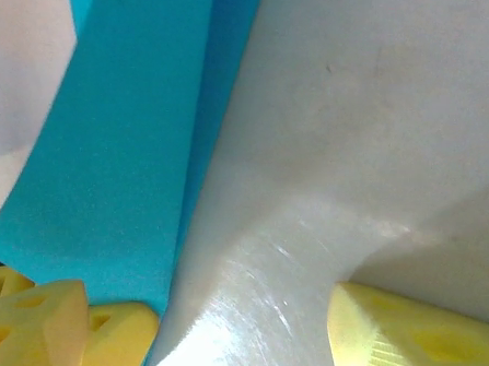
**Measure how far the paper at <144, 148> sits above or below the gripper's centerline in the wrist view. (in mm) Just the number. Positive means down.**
-24

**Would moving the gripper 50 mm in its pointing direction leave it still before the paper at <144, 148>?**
no

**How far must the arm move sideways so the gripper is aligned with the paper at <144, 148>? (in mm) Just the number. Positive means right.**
-16

